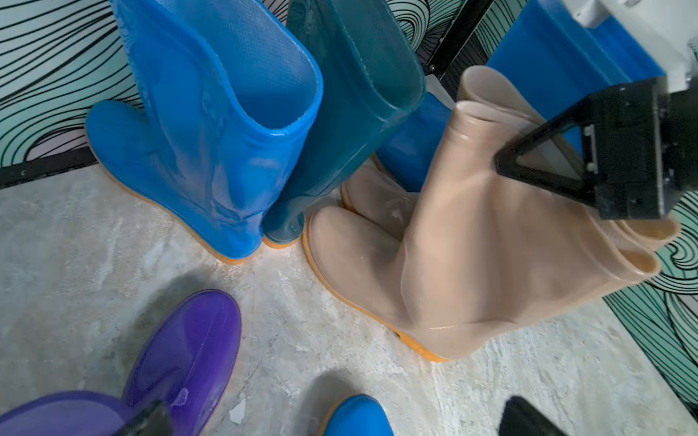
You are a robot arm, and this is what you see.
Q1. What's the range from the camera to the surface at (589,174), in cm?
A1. 20.9 cm.

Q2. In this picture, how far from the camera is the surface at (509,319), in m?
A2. 0.299 m.

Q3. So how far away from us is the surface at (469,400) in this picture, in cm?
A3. 42.1 cm.

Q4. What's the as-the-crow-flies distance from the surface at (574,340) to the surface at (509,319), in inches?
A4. 11.9 in.

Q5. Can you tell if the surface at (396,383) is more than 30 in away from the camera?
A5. No.

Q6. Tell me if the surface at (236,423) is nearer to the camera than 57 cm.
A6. Yes.

